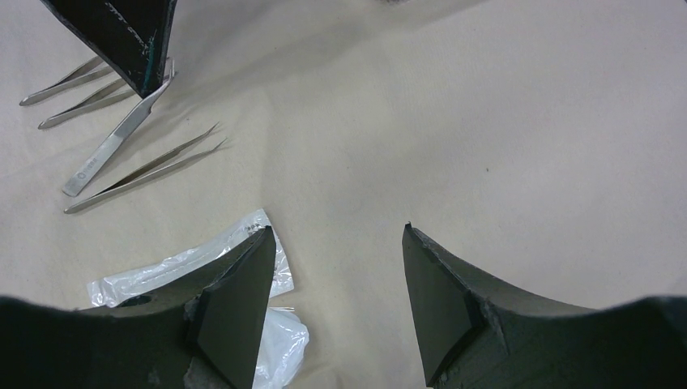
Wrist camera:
**Question:** The thin metal instrument near 125,129 sits on which side of the fingers, left or right?
**Answer:** Left, no doubt.

**Question:** The steel near 99,100 sits on which side of the fingers, left or right?
**Answer:** Left, no doubt.

**Question:** The thin metal instrument near 125,129 — how far ahead of the fingertips along the approach axis, in meters?
**Answer:** Still 0.115 m.

**Question:** The steel near 99,100: how far in front of the fingers, along the direction the hand points, in meters?
**Answer:** 0.133 m along the approach axis.

